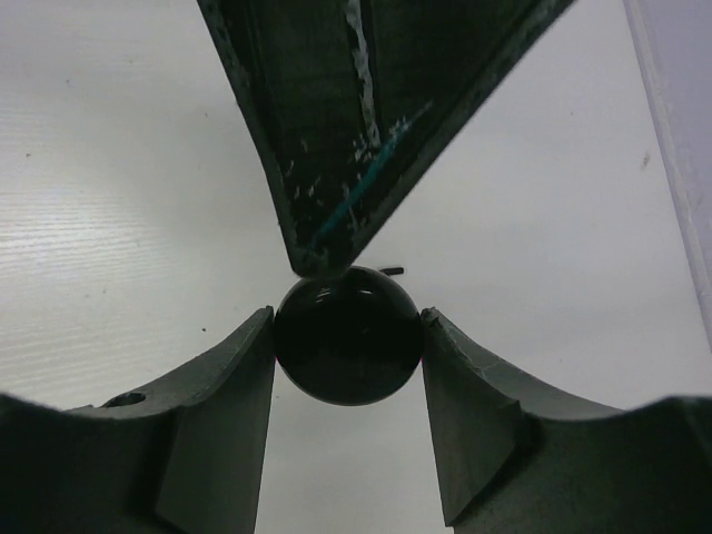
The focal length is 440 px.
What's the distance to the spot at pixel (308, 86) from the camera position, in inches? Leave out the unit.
3.1
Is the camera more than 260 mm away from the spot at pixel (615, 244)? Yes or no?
yes
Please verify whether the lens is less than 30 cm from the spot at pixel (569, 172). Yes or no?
no
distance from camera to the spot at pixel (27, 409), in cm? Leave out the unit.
3.9
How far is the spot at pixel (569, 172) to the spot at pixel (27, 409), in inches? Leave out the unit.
20.6
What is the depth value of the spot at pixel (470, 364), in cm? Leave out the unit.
9.6
